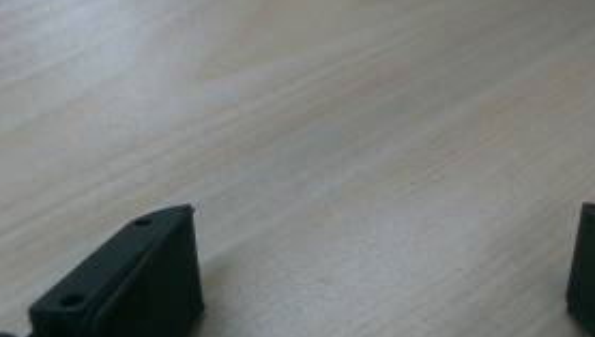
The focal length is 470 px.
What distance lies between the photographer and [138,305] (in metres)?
0.071

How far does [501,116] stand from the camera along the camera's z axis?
0.430ft

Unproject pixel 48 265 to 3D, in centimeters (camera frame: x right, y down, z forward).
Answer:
(-5.9, 2.3, 11.7)

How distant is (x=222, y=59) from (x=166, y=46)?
0.74 inches

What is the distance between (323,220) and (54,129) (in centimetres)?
8.0

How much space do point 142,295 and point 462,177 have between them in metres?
0.085

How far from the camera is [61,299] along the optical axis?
6.4cm

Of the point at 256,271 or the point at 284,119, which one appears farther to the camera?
the point at 284,119

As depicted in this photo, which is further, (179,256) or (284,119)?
(284,119)

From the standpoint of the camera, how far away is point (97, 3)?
6.54 inches

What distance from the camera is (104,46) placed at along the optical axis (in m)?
0.155

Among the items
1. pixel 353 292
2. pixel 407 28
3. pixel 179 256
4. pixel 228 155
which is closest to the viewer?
pixel 179 256

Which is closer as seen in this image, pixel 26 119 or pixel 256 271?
pixel 256 271

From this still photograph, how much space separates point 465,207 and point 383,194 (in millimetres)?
21

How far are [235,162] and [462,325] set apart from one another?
0.235 feet

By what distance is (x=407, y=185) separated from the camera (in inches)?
4.78

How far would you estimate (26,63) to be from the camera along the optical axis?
15.3cm

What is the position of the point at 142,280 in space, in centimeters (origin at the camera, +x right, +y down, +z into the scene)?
(-2.3, 1.7, 7.3)

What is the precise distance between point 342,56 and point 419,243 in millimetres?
65

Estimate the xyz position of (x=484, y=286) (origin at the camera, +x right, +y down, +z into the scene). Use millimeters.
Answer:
(44, 28, 105)

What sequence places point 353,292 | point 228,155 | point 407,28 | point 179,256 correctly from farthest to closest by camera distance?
point 407,28 → point 228,155 → point 353,292 → point 179,256

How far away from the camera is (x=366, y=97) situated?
0.452 feet

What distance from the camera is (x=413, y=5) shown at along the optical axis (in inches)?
6.21
